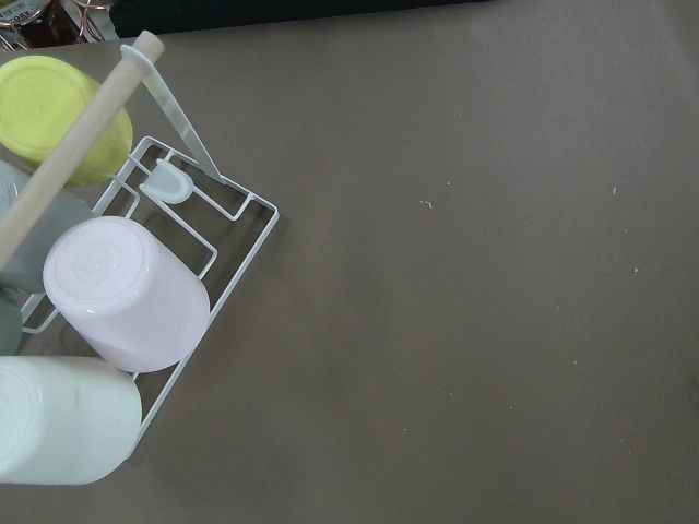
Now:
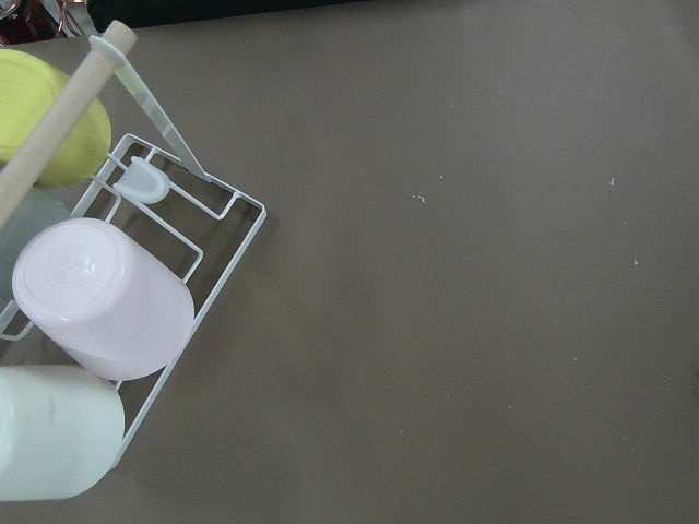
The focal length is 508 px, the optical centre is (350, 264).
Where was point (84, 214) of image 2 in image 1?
[104, 211]
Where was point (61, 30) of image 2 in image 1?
[82, 34]
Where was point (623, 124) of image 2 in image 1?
[626, 136]
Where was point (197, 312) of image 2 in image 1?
[211, 309]
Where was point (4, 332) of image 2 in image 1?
[25, 325]
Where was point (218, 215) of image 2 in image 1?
[233, 216]
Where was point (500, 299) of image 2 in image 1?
[504, 303]
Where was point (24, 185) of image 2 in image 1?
[57, 183]
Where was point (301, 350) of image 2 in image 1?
[310, 348]
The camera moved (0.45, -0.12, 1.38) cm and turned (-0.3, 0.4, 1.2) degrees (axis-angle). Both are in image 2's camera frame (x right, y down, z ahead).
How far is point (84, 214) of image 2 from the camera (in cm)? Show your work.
Match in image 1: (104, 211)
Lens distortion: small
Corrected for the turn = (104, 211) rotated by (0.3, -0.4, -1.2) degrees = (98, 213)
Disparity in x = 98 − 84 = 14 px
Pixels from centre = 98 − 350 = -252 px
Depth = (focal length × move right − pixels from centre × move ahead) ÷ disparity = (508 × 0.45 − (-252) × 1.38) ÷ 14 = (228.6 − (-347.76)) ÷ 14 = 576.36 ÷ 14 = 41.2 cm
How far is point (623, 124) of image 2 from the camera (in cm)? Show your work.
Match in image 1: (626, 136)
Lens distortion: small
Corrected for the turn = (626, 136) rotated by (0.3, -0.4, -1.2) degrees = (619, 128)
Disparity in x = 619 − 623 = -4 px, too small to triangulate
Depth by eye ≈ 44.3 cm
